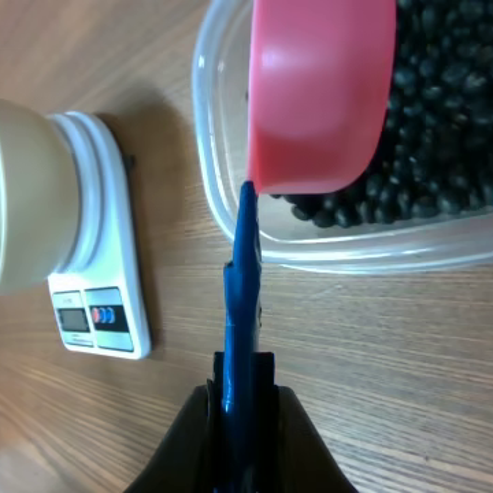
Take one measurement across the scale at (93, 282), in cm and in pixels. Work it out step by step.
Physical span ~ 21.0 cm
Edge pixels: (70, 112), (105, 353)
Span in pixels = sqrt((105 - 70)**2 + (353 - 112)**2) = 244 px
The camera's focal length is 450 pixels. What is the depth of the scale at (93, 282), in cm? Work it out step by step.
Depth = focal length * physical span / span in pixels = 450 * 21.0 / 244 = 38.7 cm
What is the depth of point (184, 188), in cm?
32.1
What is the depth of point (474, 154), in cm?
15.5
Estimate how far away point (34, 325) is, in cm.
56.3
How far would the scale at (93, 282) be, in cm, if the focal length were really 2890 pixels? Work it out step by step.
Depth = focal length * physical span / span in pixels = 2890 * 21.0 / 244 = 248.7 cm
